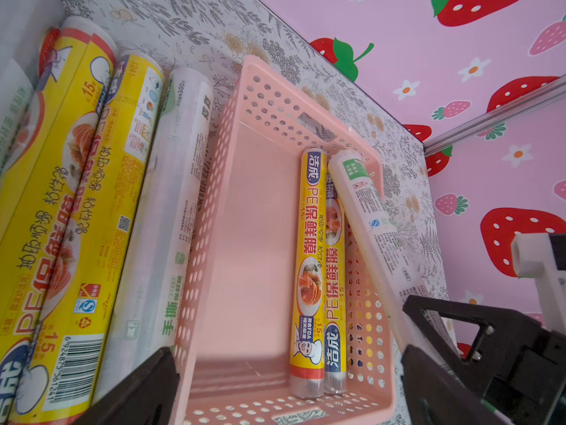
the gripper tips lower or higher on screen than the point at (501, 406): higher
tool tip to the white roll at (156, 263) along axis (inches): 3.7
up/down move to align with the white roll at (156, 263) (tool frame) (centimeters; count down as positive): 2.7
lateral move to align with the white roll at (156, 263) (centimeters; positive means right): -11.0
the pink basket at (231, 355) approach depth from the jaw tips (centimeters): 10.1
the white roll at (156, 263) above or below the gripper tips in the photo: above
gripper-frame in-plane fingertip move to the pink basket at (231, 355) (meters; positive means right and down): (-0.065, 0.143)
